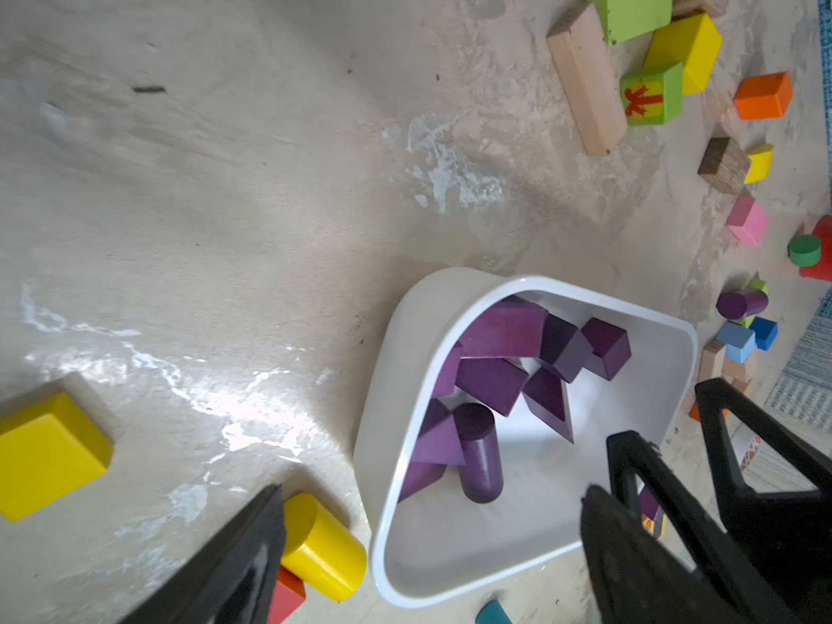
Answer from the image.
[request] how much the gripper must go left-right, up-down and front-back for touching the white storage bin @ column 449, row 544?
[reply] Right 0.009 m, then down 0.120 m, then forward 0.059 m.
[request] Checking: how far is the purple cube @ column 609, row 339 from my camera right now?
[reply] Approx. 0.262 m.
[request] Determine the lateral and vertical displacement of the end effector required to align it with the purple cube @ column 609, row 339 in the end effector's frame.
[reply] Right 0.132 m, then down 0.053 m.
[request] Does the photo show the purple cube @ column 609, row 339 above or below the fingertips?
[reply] Above.
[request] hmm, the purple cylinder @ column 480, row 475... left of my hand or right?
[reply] Right.
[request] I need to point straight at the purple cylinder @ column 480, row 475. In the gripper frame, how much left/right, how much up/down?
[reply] Right 0.029 m, then down 0.105 m.
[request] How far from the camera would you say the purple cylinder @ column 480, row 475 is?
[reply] Approx. 0.223 m.
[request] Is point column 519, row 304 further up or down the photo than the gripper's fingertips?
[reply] Up.
